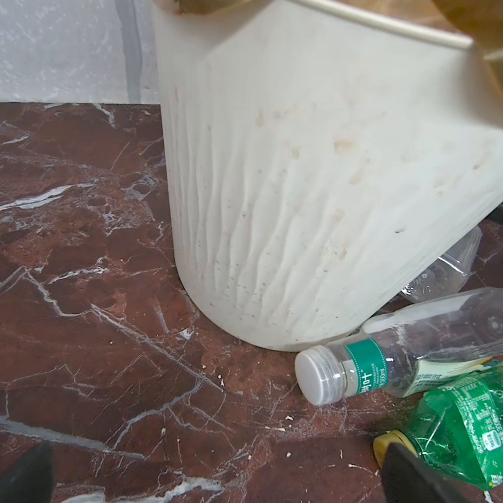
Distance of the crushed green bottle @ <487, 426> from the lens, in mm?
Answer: I'd say 244 mm.
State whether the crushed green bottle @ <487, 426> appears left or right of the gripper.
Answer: My answer: right.
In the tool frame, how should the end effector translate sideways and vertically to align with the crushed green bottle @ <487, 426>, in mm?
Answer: It's 202 mm right and 114 mm down.
